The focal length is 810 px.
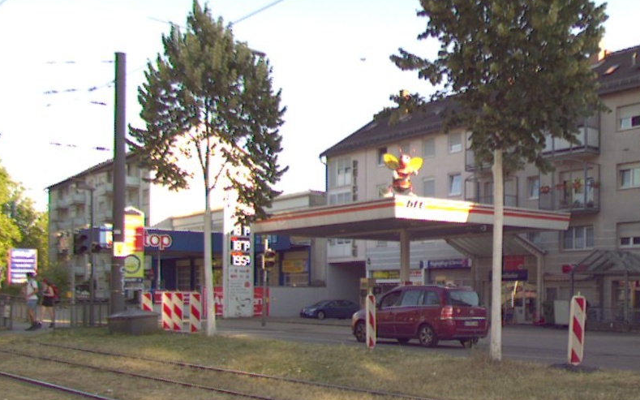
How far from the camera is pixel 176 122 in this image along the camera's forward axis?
64.6 ft

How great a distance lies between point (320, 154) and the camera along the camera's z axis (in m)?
62.1

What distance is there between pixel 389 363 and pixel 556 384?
4039 millimetres

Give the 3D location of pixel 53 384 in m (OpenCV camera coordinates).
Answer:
(-4.03, 2.77, 12.99)

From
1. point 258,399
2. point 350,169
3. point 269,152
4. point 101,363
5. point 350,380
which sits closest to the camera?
point 258,399

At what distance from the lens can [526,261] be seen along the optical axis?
146 feet

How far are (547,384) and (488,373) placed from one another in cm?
137

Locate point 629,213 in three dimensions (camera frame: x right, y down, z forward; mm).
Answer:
(15531, 592, 38906)

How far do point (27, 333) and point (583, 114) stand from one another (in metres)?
20.8

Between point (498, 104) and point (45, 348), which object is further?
point (45, 348)

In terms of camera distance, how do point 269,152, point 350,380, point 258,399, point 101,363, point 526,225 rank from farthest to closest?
1. point 526,225
2. point 269,152
3. point 101,363
4. point 350,380
5. point 258,399

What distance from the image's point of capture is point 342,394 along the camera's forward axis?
11.0 meters

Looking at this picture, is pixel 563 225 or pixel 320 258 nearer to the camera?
pixel 563 225

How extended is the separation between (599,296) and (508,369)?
98.8ft

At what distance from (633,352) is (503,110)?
9645mm

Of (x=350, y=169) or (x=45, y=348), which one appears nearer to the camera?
(x=45, y=348)

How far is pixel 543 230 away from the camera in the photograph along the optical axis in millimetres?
40071

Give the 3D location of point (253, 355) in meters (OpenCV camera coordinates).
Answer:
(-1.30, 3.06, 16.50)

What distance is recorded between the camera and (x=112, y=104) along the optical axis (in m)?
26.3

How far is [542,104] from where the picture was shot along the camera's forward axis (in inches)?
492

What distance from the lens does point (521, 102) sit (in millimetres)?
12365

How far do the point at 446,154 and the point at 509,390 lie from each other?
135 ft

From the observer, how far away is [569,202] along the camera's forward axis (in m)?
41.2
